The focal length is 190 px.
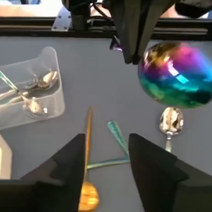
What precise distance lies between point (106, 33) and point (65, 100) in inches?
9.26

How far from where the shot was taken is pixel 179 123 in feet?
1.23

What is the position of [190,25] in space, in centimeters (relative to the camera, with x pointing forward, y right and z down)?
(53.7, 22.7, -21.9)

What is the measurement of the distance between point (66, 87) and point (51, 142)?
0.14 metres

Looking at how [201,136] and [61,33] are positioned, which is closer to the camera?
[201,136]

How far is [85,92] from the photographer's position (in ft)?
1.43

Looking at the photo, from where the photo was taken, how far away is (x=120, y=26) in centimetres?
19.8

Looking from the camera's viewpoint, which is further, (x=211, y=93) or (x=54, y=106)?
(x=54, y=106)

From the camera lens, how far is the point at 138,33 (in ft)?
0.63

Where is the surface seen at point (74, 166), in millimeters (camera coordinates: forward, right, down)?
(69, -12, 22)

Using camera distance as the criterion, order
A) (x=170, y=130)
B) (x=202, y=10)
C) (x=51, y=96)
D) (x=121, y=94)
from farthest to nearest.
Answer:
(x=121, y=94) > (x=170, y=130) > (x=51, y=96) > (x=202, y=10)

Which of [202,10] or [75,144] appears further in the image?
[202,10]

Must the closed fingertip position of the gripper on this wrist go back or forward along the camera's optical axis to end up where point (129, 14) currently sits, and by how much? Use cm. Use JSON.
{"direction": "forward", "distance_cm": 7.8}

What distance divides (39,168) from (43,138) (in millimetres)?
326

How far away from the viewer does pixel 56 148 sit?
0.36 m

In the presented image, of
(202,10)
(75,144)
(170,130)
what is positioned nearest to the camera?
(75,144)

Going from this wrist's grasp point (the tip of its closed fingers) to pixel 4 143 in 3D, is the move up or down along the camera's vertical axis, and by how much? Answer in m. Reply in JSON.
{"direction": "down", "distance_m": 0.046}

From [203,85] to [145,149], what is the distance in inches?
2.60

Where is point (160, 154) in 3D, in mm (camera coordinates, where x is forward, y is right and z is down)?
(80, 22, 20)

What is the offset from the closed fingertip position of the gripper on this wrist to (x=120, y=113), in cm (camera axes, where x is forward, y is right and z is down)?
(29.4, 3.0, -0.5)

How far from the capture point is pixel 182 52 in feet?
0.45

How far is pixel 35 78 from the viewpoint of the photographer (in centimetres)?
45.0

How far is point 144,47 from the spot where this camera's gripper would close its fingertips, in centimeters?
12.1

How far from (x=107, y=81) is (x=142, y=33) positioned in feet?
0.86

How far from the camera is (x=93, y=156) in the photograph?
351mm

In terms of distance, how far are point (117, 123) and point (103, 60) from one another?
0.610 feet

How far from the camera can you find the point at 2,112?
33.4cm
